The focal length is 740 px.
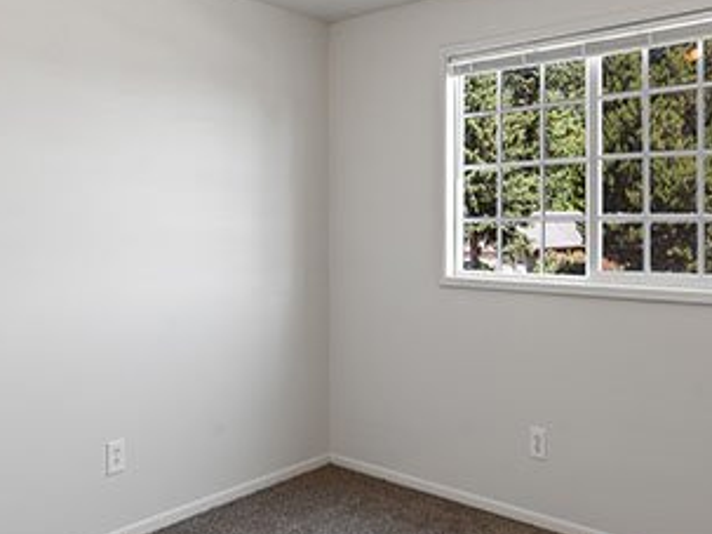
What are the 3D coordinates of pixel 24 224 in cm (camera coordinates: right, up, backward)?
(-125, 17, -282)

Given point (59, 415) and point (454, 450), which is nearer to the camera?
point (59, 415)

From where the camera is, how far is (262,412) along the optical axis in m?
3.76

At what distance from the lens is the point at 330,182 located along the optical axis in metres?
4.07

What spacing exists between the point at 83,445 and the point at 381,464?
152cm

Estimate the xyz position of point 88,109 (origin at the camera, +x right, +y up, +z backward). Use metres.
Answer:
(-1.08, 0.64, -2.99)

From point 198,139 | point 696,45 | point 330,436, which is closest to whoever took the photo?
point 696,45

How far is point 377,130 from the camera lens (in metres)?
3.83

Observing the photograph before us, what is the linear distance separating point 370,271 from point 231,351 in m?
0.83

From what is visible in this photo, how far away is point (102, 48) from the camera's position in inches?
119

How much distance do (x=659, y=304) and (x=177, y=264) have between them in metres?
2.07

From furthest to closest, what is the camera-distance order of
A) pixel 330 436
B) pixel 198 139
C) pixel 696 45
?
pixel 330 436 > pixel 198 139 > pixel 696 45

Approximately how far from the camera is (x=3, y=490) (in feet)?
9.21

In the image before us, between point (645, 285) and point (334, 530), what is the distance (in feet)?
5.49

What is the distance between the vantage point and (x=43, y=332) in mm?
2900

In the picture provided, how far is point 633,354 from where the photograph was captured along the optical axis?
9.66ft

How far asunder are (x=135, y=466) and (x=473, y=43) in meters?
2.42

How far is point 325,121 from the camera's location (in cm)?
403

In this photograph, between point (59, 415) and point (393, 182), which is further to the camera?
point (393, 182)

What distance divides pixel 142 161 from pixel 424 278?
1.44 metres

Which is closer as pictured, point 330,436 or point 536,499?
point 536,499

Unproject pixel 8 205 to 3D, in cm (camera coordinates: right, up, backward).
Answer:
(-128, 23, -277)

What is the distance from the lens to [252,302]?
3.70 metres
